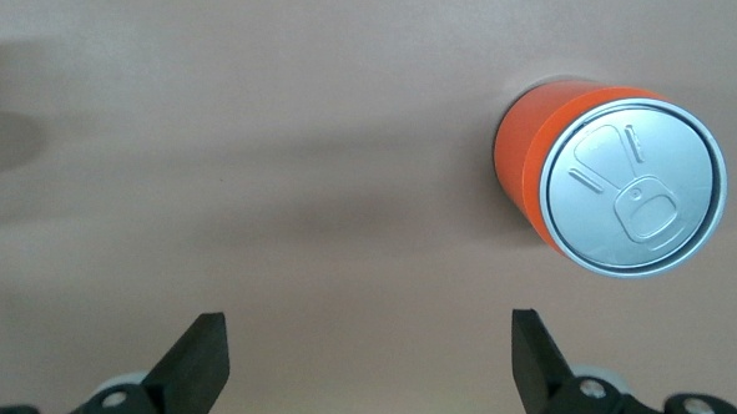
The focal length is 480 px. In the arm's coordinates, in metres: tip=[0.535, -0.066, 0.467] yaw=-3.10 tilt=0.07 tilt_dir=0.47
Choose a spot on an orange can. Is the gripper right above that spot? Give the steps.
Orange can: at (611, 170)
Spot straight below the gripper: (411, 135)
Offset right in the picture ~ 0.183 m
Offset up in the picture ~ -0.007 m
Picture right, in the arm's axes = (cos(yaw), sin(yaw)) = (cos(-3.10), sin(-3.10)) = (-0.999, -0.042)
Picture up, in the arm's axes = (-sin(yaw), cos(yaw)) = (0.042, -0.999)
Move = offset right * picture right + offset up * picture up = 0.183 * (-0.999, -0.042) + (-0.007) * (0.042, -0.999) = (-0.183, -0.001) m
Target = tip + move = (0.535, -0.066) + (-0.183, -0.001) = (0.352, -0.067) m
Distance to move = sqrt((-0.183)**2 + (-0.001)**2) = 0.183 m
Lined up (within 0.02 m)? 0.183 >= 0.02, so no
